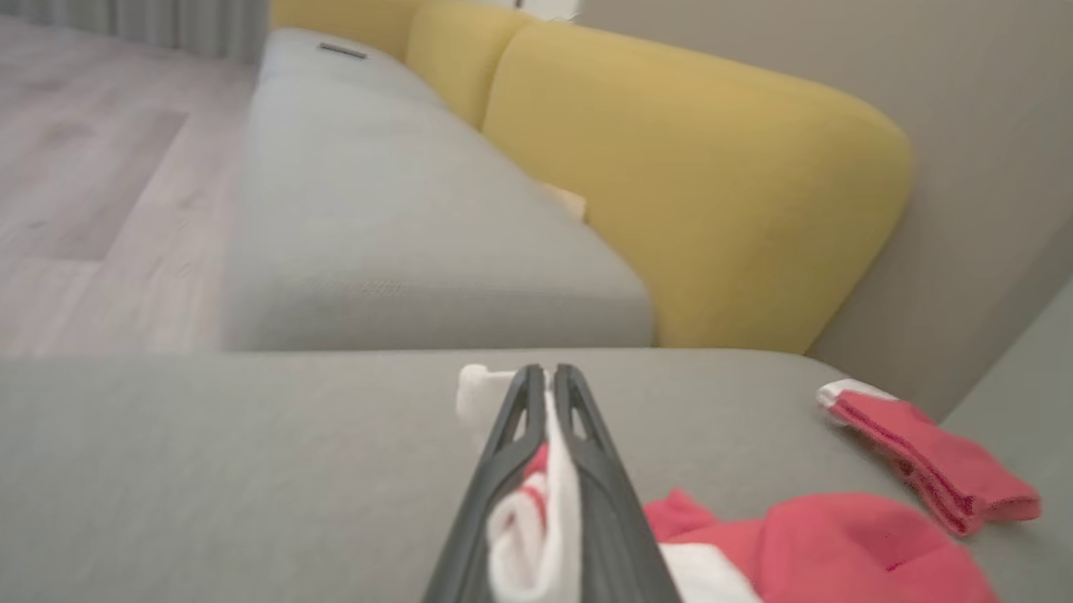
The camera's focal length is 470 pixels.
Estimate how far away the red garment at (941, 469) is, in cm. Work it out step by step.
Actual size ≈ 17.2 cm
Opposite edges: (844, 391), (1006, 521)
Apparent size = √((1006 - 844)² + (521 - 391)²) = 208 px
Distance from the camera = focal length · actual size / apparent size = 470 · 17.2 / 208 = 38.9 cm
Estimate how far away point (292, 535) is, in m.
0.204
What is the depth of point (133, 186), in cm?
118.3
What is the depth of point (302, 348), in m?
0.481
